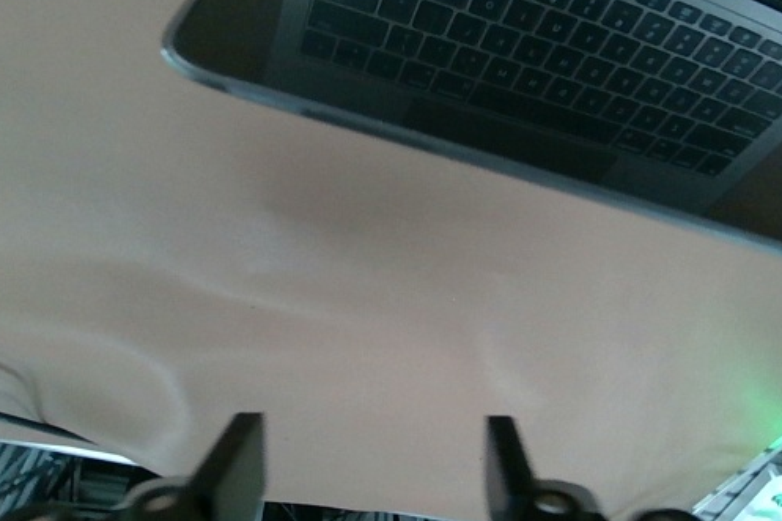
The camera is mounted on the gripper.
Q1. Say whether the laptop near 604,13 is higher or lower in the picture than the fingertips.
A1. Higher.

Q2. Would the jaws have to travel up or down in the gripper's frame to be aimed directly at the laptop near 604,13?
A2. Up.

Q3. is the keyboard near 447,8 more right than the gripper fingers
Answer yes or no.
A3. yes

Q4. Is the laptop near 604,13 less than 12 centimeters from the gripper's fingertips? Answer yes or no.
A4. no

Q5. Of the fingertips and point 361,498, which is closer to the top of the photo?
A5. The fingertips.

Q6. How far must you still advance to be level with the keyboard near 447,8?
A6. 0.146 meters forward.

